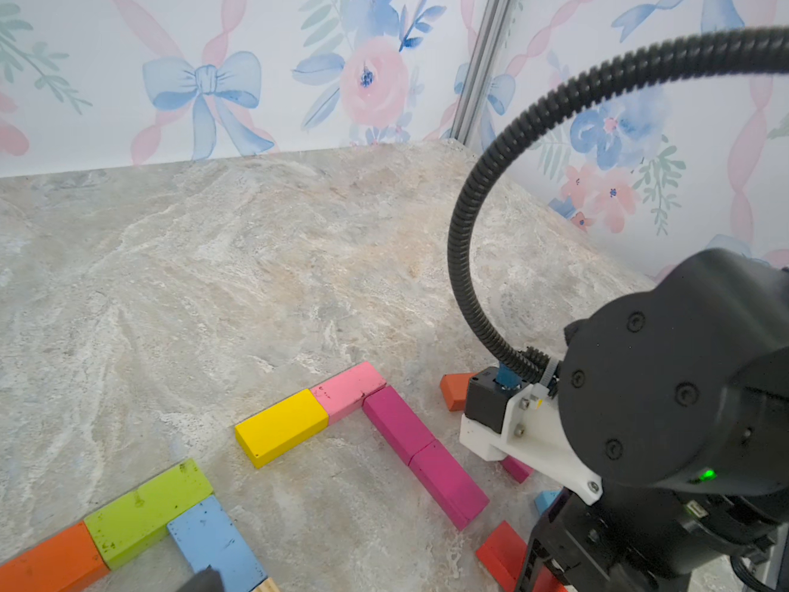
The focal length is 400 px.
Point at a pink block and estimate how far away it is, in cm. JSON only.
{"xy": [347, 389], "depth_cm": 31.9}
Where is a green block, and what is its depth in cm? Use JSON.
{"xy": [147, 513], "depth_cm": 22.8}
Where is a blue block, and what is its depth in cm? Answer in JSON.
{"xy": [216, 540], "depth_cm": 22.8}
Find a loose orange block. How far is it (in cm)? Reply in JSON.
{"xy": [453, 389], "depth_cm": 34.9}
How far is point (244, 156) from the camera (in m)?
0.523
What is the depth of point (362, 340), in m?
0.377
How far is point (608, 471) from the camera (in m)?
0.119
